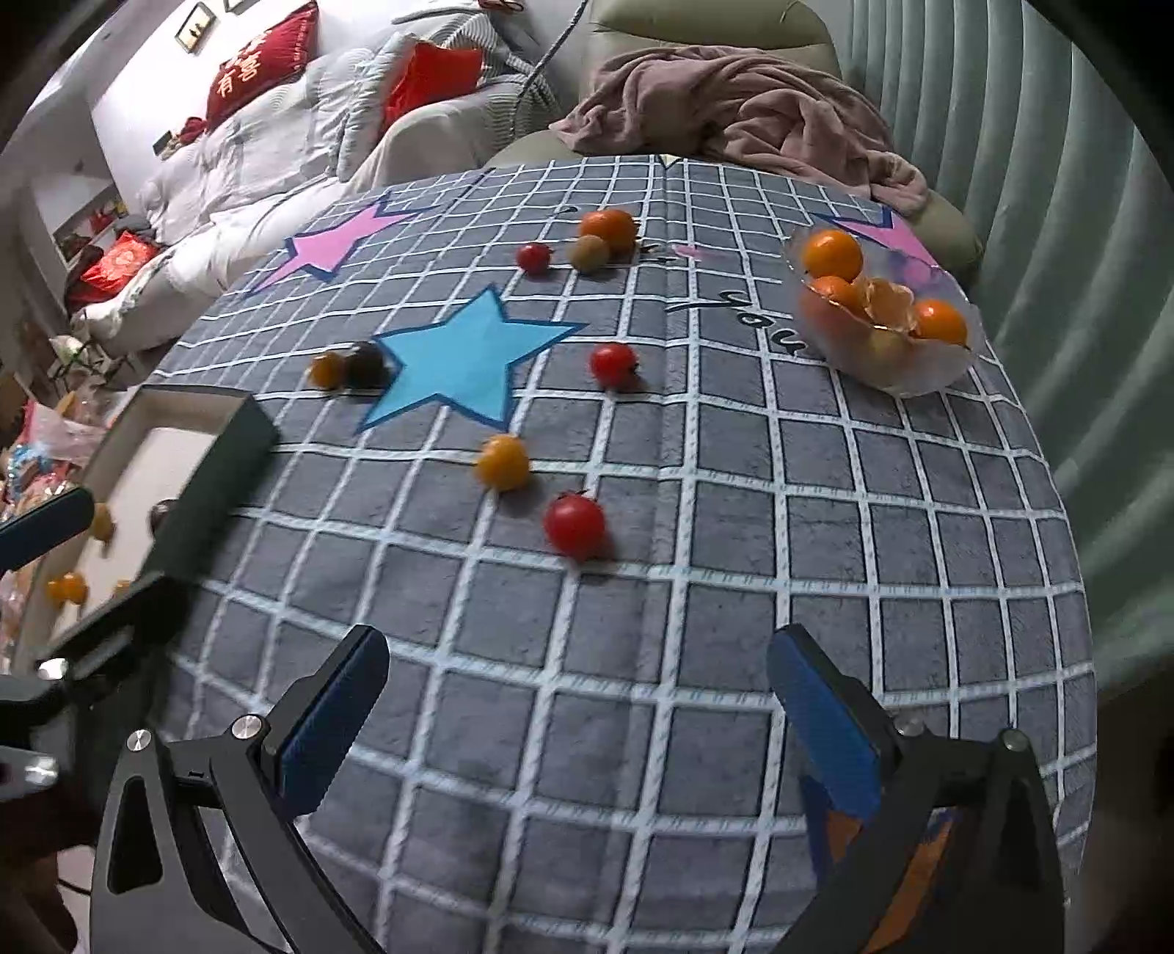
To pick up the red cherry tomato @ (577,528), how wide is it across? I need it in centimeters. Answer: 2.2 centimeters
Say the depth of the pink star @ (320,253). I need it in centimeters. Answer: 37.8 centimeters
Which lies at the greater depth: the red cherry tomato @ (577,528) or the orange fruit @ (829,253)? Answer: the orange fruit
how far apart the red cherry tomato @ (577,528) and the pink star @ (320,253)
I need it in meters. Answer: 0.453 meters
